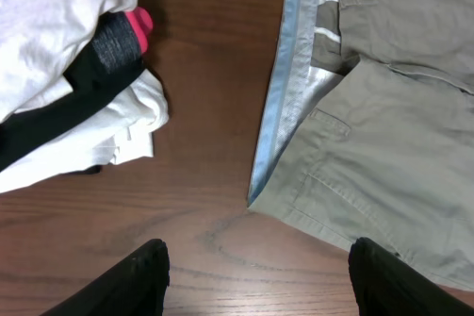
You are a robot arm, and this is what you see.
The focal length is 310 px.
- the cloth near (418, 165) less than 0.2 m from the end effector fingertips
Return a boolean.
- false
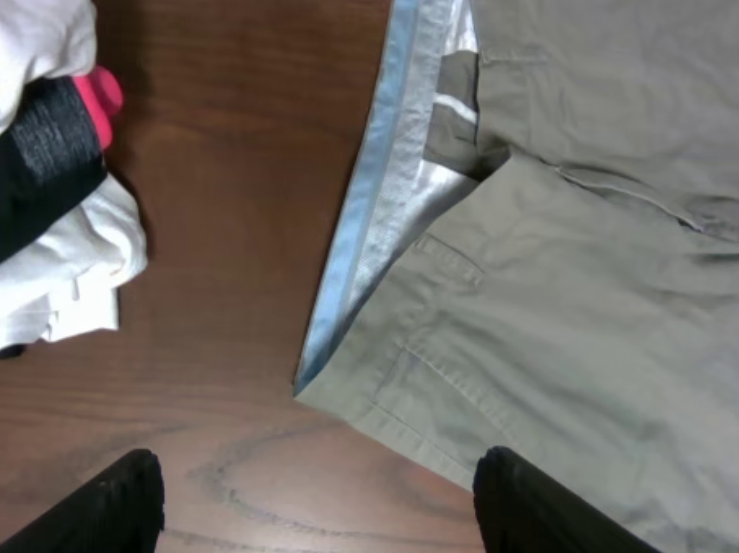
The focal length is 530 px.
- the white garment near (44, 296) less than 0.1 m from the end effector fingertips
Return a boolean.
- false
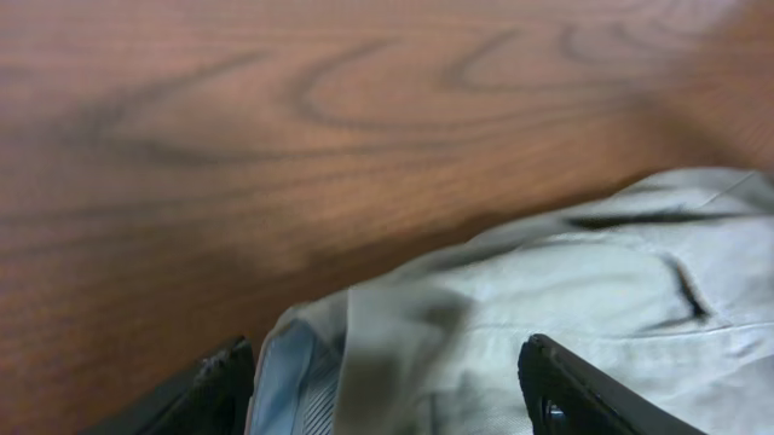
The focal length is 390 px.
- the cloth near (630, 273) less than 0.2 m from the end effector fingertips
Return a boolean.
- true
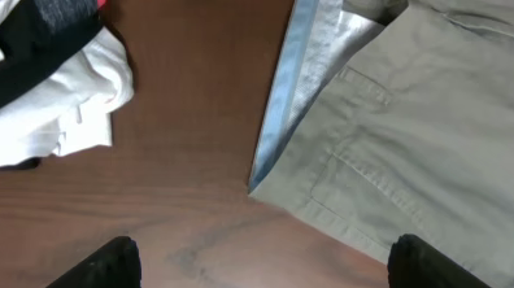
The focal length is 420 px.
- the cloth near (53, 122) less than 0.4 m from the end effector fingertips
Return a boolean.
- true
